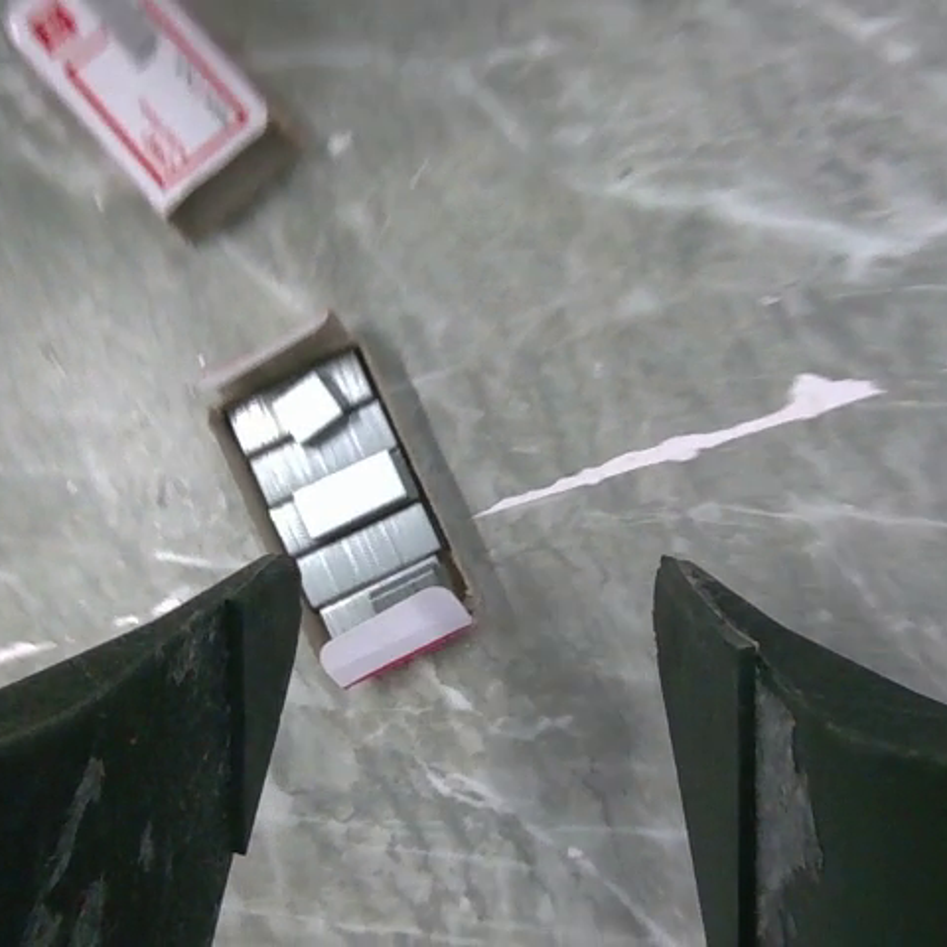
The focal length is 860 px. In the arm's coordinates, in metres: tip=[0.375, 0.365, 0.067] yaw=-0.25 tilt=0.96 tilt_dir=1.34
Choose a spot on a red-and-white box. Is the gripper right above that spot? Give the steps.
Red-and-white box: pixel (125, 58)
Spot straight below the gripper: (495, 567)
Gap right in the picture ≈ -0.089 m
Gap up in the picture ≈ 0.123 m
Picture right, in the arm's axes = (cos(yaw), sin(yaw)) = (cos(-0.25), sin(-0.25)) = (0.969, -0.247)
Picture up, in the arm's axes = (-sin(yaw), cos(yaw)) = (0.247, 0.969)
Move = gap right * picture right + gap up * picture up = -0.089 * (0.969, -0.247) + 0.123 * (0.247, 0.969) = (-0.056, 0.141) m
Target = tip + move = (0.375, 0.365) + (-0.056, 0.141) = (0.319, 0.506) m
Distance to move = sqrt((-0.056)^2 + 0.141^2) = 0.152 m
Lined up (within 0.02 m)? 0.152 >= 0.02, so no
